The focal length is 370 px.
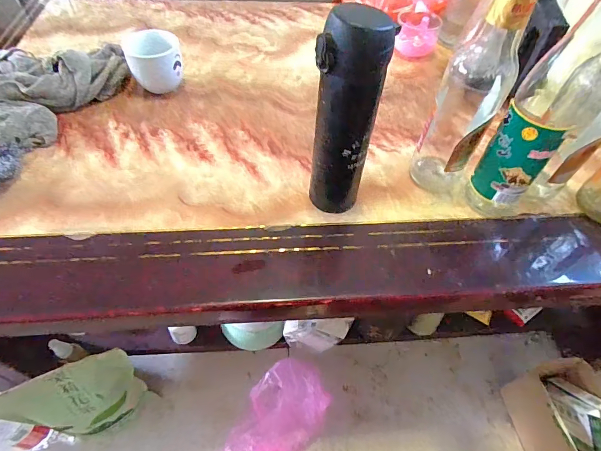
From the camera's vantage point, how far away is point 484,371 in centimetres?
80.5

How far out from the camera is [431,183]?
1.591ft

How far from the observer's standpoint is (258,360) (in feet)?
2.67

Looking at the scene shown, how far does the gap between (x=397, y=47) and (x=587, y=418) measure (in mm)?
724

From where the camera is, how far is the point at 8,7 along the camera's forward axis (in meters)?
0.87

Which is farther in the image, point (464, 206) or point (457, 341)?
point (457, 341)

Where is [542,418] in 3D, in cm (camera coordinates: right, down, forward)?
(45.7, 36.3, 67.9)

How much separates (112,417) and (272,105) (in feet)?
2.01

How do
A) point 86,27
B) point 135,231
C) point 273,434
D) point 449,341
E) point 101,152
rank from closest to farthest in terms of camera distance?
point 135,231 → point 101,152 → point 273,434 → point 86,27 → point 449,341

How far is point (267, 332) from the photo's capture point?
0.69 meters

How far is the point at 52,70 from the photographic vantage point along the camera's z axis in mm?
544

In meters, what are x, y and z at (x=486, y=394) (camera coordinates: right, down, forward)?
(0.405, 0.367, 0.786)

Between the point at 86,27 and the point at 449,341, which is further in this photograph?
the point at 449,341

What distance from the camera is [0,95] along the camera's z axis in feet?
1.69

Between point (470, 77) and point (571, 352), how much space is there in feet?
2.27

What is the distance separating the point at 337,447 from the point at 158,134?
0.66m

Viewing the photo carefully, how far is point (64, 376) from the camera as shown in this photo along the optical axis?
0.54 metres

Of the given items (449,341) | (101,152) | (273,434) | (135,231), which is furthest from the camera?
(449,341)

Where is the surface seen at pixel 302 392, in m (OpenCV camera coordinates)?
(0.005, 0.318, 0.690)

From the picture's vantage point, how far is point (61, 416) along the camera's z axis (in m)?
0.59

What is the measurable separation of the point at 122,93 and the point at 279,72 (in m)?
0.26

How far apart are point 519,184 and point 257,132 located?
346mm

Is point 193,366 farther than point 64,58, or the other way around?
point 193,366
